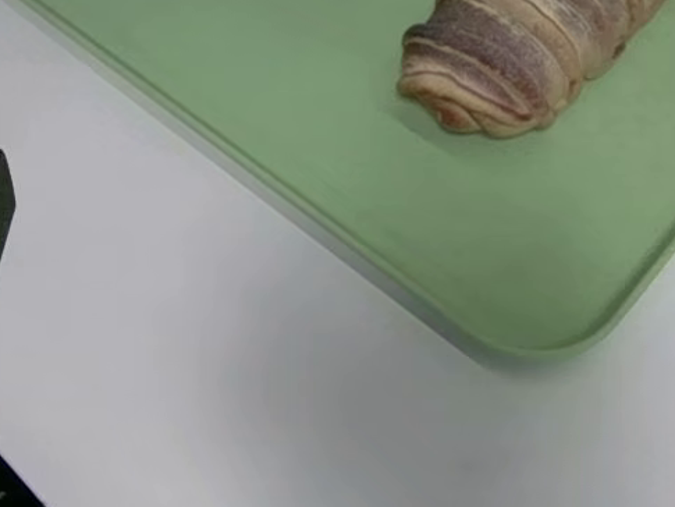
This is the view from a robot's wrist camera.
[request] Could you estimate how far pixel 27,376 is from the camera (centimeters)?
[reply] Somewhere near 34.8 cm.
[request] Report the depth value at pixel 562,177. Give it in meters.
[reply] Estimated at 0.353 m.
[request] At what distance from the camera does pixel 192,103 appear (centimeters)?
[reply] 38.8 cm, roughly.
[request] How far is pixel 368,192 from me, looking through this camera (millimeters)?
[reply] Roughly 360 mm.
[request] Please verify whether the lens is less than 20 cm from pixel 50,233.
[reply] No
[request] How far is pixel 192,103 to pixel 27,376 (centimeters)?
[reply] It's about 13.4 cm.
